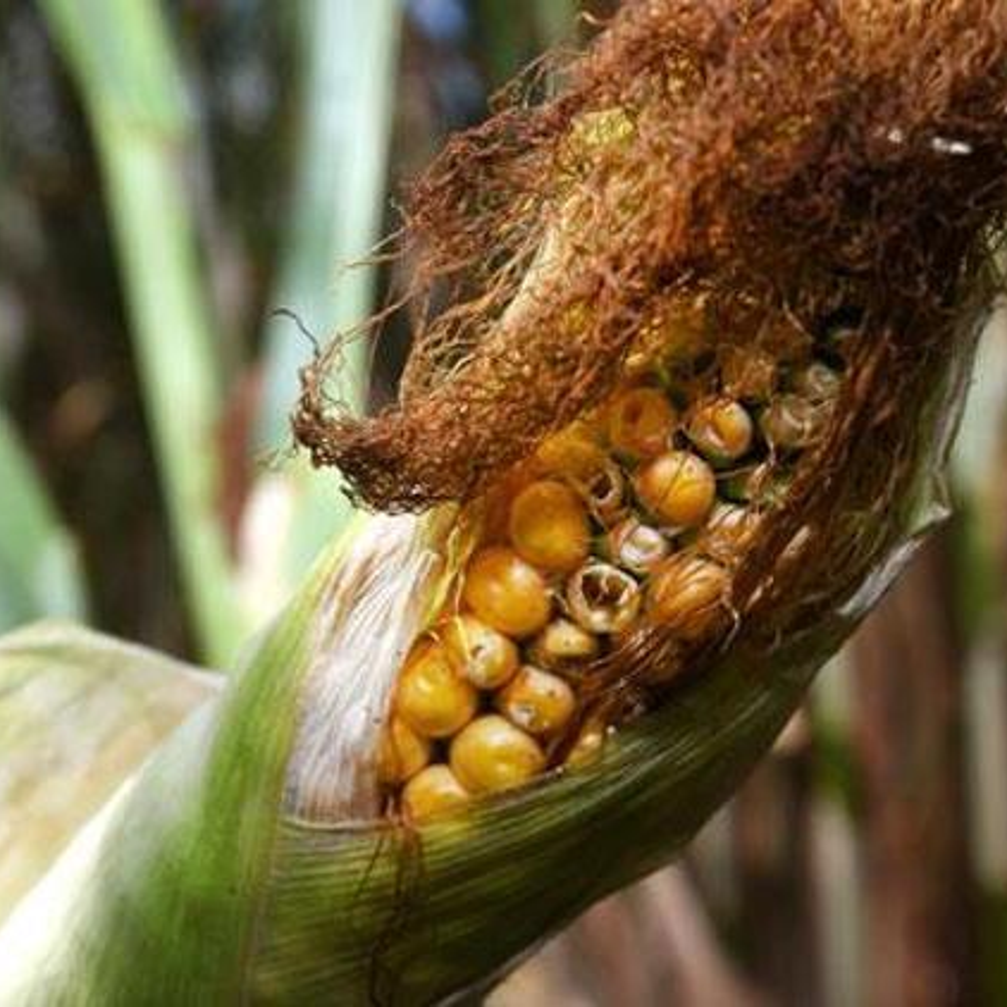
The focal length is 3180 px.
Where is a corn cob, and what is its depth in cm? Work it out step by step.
Location: (590, 590)
Opposite edges: (390, 810), (805, 351)
Apparent size = √((805 − 390)² + (810 − 351)²) = 619 px
Physical size ≈ 6.2 cm
Depth = focal length × physical size ÷ apparent size = 3180 × 6.2 ÷ 619 = 31.9 cm
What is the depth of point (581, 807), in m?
0.322
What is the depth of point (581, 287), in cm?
31.3
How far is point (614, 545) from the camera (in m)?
0.316
